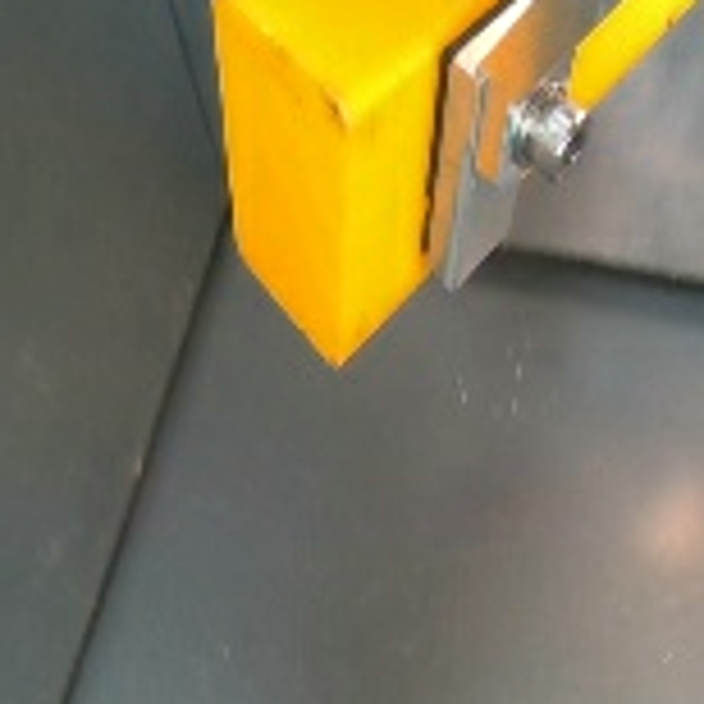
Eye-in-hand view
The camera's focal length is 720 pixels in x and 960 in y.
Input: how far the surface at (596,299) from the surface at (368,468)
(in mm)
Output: About 114 mm.
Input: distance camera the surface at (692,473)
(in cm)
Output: It's 26 cm away.
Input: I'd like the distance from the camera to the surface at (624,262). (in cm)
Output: The surface at (624,262) sits about 30 cm away.
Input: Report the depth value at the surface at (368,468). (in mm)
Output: About 264 mm.
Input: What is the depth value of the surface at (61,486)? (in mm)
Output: Around 231 mm.
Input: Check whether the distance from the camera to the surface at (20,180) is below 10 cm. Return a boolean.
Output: false
